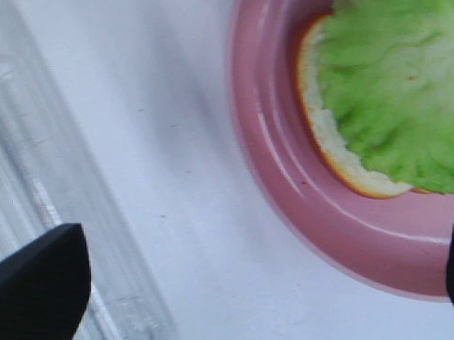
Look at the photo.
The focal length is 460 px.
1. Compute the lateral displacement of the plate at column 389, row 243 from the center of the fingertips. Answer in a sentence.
Measured sideways from the fingers, the position of the plate is 2.5 inches right.
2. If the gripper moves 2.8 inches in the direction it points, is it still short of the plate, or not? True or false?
True.
